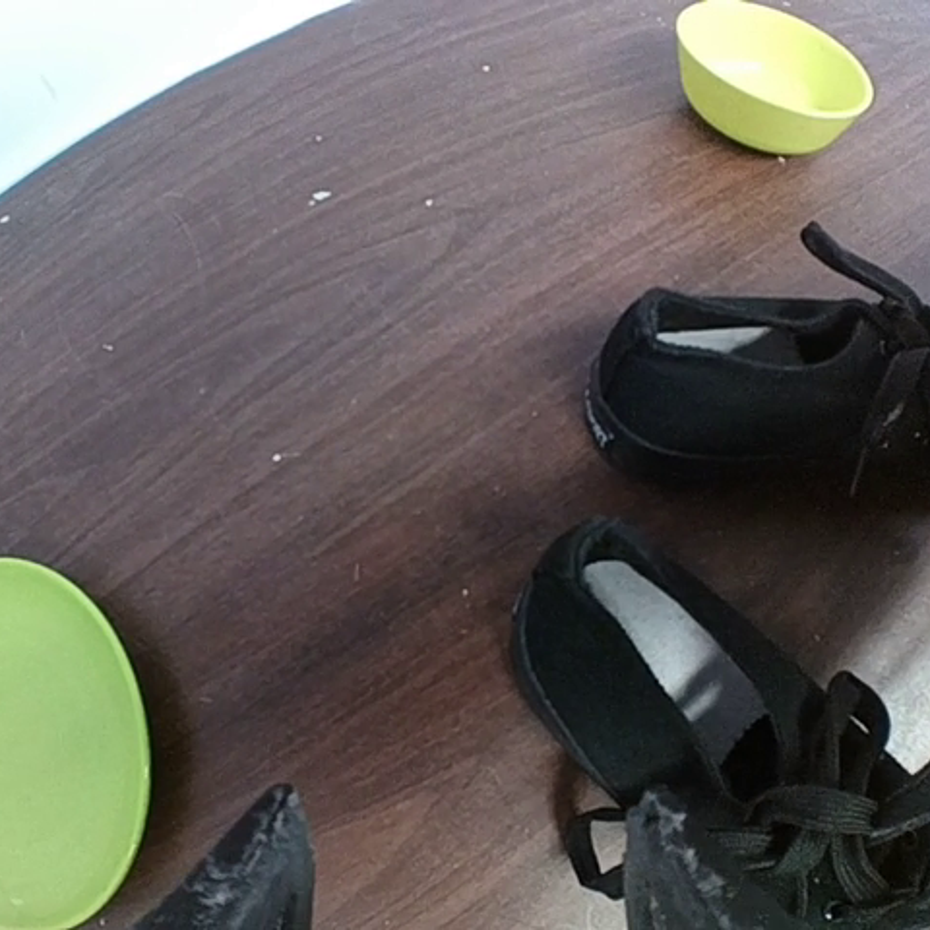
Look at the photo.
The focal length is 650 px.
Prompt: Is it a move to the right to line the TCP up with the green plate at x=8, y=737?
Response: no

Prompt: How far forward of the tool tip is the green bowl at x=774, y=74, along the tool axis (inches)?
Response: About 12.6 in along the axis.

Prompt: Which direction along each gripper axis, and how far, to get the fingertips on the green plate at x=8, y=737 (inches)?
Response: It's 7.2 in left, 3.6 in down and 3.2 in forward in the gripper's frame.

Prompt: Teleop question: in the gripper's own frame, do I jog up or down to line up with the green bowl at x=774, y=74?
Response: For pointing at the green bowl at x=774, y=74, the required vertical shift in gripper coordinates is up.

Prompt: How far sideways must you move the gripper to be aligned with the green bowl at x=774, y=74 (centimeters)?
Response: Probably 18.4 cm right.

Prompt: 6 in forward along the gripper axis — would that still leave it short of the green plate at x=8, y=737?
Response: no

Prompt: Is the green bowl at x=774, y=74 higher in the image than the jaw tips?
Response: Yes.

